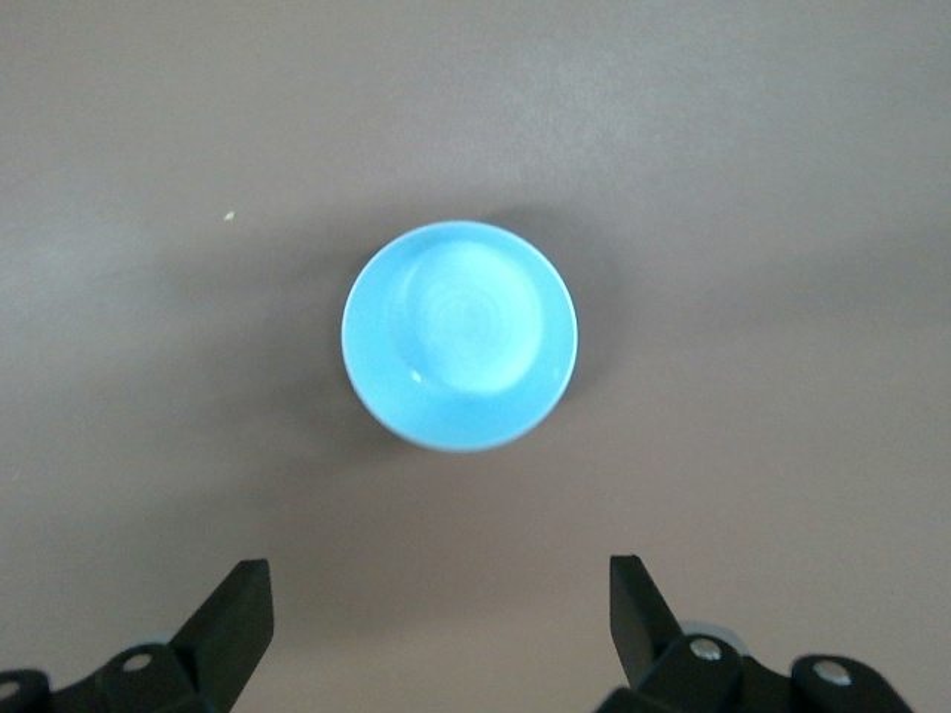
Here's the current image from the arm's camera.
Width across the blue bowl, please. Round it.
12cm.
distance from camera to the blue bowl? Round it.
34cm.
